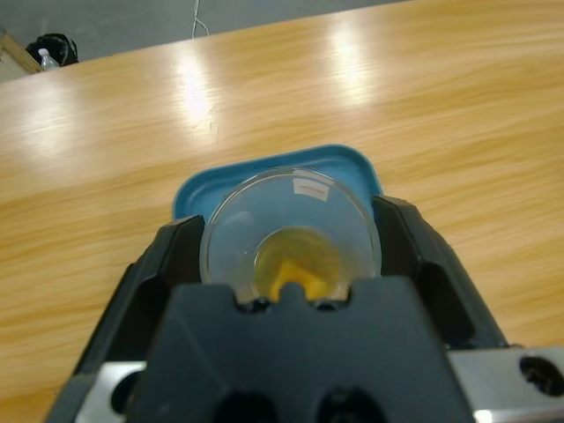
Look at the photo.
Between the point at (x=113, y=20) and the point at (x=40, y=170), the greater distance from the camera belongs to the point at (x=113, y=20).
The estimated depth of the point at (x=212, y=60) from the camera is 27.5 cm.
The point at (x=505, y=200) lies at roughly 21.5 cm from the camera.
